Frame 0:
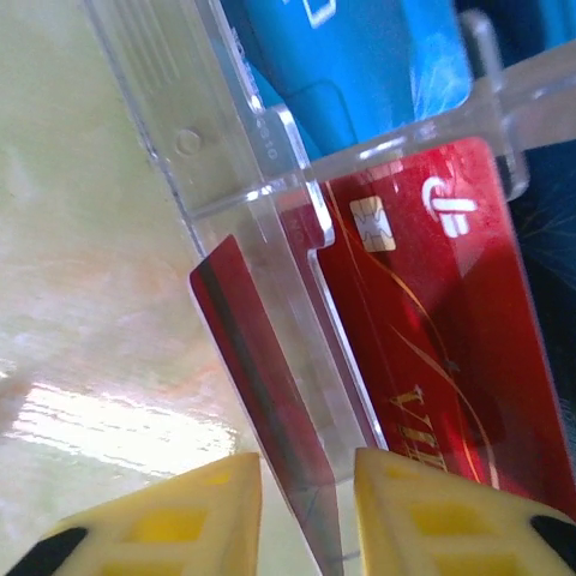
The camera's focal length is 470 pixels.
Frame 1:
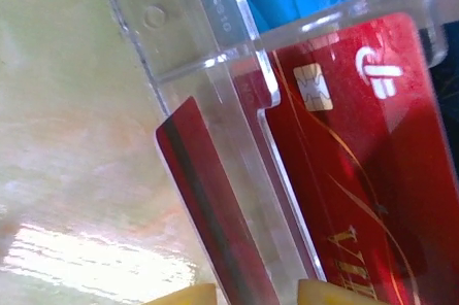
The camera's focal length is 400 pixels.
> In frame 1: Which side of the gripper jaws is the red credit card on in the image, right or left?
Right
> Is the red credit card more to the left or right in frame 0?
Right
